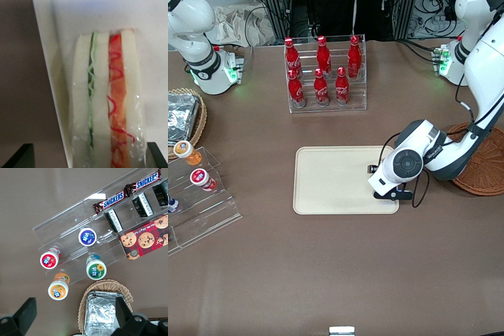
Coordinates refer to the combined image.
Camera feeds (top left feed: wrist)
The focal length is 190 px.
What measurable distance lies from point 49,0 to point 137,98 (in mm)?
101

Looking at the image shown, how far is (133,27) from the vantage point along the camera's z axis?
0.519ft

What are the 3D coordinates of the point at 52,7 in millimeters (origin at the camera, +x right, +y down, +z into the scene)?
(-25, -61, 158)

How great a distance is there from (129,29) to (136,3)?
0.021 m

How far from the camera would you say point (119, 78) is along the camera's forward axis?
136mm

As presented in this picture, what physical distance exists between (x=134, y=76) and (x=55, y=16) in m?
0.081

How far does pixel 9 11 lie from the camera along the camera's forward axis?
0.168 metres

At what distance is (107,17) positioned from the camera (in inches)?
6.17

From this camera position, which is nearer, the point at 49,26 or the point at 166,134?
the point at 49,26

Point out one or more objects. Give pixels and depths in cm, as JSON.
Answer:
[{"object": "sandwich", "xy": [106, 119], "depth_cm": 13.1}]

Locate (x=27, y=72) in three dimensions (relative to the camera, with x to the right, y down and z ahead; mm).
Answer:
(-52, -11, 193)

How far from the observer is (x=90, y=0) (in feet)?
0.501

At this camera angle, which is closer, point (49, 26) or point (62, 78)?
point (49, 26)

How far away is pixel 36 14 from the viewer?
156 millimetres

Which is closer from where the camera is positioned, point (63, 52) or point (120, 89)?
point (120, 89)

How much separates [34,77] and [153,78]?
11.4 centimetres

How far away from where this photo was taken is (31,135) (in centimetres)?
23.0

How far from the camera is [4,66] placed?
0.193m
